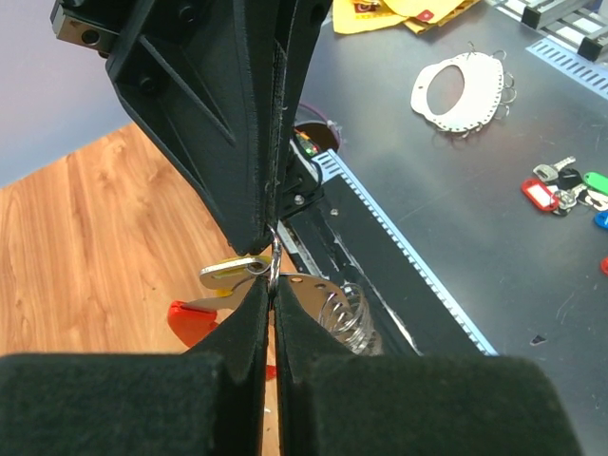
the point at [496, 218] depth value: 50.0 centimetres
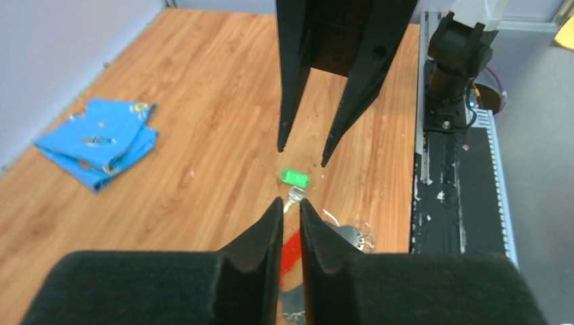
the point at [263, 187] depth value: 46.7 centimetres
